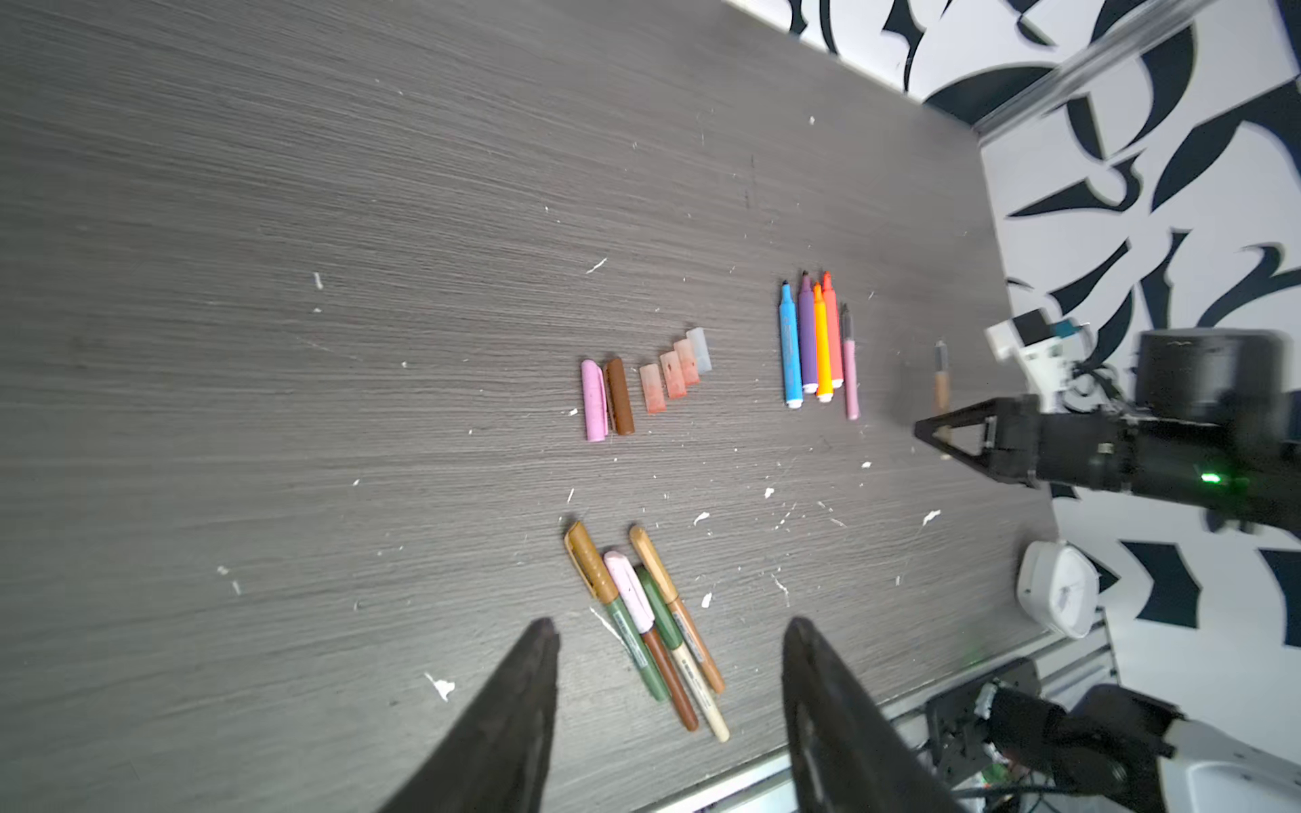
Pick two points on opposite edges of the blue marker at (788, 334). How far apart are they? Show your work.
Physical span ≈ 12.2 cm
Edge pixels: (785, 282), (794, 408)
Apparent span = √((794 − 785)² + (408 − 282)²) = 126 px
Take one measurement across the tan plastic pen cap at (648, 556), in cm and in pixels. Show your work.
Physical span ≈ 6.1 cm
Edge pixels: (632, 527), (674, 600)
Apparent span = √((674 − 632)² + (600 − 527)²) = 84 px
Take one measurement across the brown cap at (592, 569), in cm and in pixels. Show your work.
Physical span ≈ 5.7 cm
Edge pixels: (570, 528), (610, 602)
Apparent span = √((610 − 570)² + (602 − 528)²) = 84 px
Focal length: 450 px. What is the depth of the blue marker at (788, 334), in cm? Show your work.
Depth = focal length × physical span ÷ apparent span = 450 × 12.2 ÷ 126 = 43.6 cm
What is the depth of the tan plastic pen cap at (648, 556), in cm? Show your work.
Depth = focal length × physical span ÷ apparent span = 450 × 6.1 ÷ 84 = 32.7 cm
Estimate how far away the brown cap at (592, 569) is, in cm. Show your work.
Depth = focal length × physical span ÷ apparent span = 450 × 5.7 ÷ 84 = 30.5 cm
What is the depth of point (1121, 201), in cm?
64.5
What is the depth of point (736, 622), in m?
0.376
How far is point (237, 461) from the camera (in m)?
0.252
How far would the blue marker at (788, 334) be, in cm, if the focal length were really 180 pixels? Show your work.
Depth = focal length × physical span ÷ apparent span = 180 × 12.2 ÷ 126 = 17.4 cm
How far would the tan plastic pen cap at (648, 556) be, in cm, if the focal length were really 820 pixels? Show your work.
Depth = focal length × physical span ÷ apparent span = 820 × 6.1 ÷ 84 = 59.5 cm
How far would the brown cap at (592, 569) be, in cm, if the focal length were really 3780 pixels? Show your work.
Depth = focal length × physical span ÷ apparent span = 3780 × 5.7 ÷ 84 = 256.5 cm
